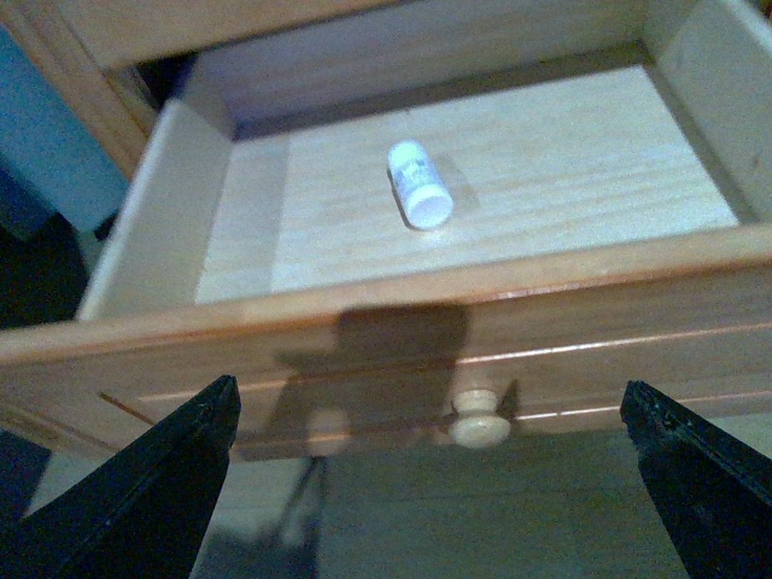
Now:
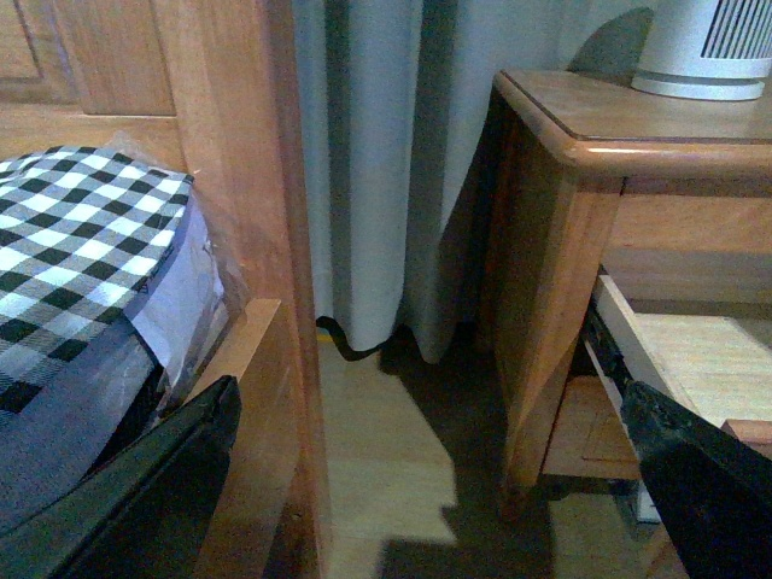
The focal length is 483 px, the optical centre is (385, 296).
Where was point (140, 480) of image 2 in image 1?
on the gripper
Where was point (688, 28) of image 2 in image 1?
out of view
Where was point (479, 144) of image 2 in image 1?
out of view
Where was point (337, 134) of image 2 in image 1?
out of view
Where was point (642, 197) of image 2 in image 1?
out of view
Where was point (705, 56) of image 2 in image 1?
out of view
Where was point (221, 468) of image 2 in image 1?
on the gripper
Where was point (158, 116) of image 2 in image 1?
out of view
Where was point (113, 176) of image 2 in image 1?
out of view
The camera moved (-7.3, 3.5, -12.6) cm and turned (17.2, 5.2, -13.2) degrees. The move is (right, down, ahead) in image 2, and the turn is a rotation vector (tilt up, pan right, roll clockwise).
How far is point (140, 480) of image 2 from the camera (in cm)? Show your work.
Same point in image 1: it moves with the camera, so can't triangulate
Depth ≈ 6.9 cm
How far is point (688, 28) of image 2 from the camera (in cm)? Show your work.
Same point in image 1: out of view, so can't triangulate
Depth ≈ 49.0 cm
